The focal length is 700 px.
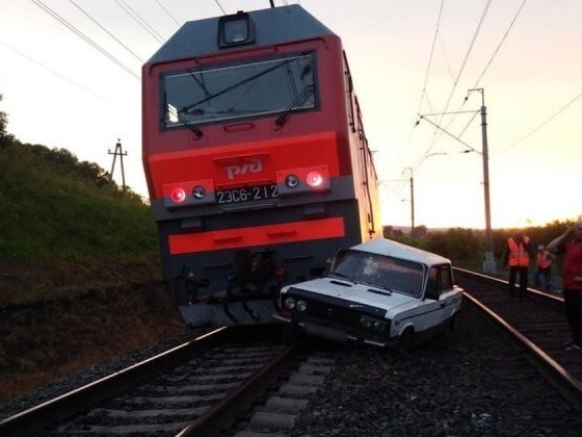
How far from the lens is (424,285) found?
29.7 feet

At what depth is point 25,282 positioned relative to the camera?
574 inches

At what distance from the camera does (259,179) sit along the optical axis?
9.37 metres

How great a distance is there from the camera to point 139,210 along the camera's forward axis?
27.6 metres

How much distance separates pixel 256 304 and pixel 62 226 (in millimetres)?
11967

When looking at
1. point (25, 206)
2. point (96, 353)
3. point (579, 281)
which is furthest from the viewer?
point (25, 206)

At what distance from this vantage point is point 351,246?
9.33 meters

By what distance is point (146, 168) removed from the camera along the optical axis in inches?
378

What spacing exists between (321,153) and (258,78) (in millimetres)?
1389

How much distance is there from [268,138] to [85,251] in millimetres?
11146

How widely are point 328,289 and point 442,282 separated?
2096 mm

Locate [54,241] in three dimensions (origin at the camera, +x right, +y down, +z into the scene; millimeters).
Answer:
(-6076, 600, 18186)

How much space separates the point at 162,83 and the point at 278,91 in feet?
5.34

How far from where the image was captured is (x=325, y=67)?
9291 millimetres

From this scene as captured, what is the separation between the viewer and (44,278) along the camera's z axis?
1528 cm

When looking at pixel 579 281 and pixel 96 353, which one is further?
pixel 96 353

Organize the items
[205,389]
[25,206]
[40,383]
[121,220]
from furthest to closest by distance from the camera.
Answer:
[121,220]
[25,206]
[40,383]
[205,389]

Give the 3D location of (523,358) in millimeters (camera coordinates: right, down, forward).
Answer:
(2802, 1686, 8452)

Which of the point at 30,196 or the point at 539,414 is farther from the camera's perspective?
the point at 30,196

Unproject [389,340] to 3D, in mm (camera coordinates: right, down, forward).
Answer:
(1105, 1373, 7903)

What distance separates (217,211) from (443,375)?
3673mm

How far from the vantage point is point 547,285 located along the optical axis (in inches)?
830

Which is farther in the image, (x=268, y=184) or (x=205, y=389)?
(x=268, y=184)
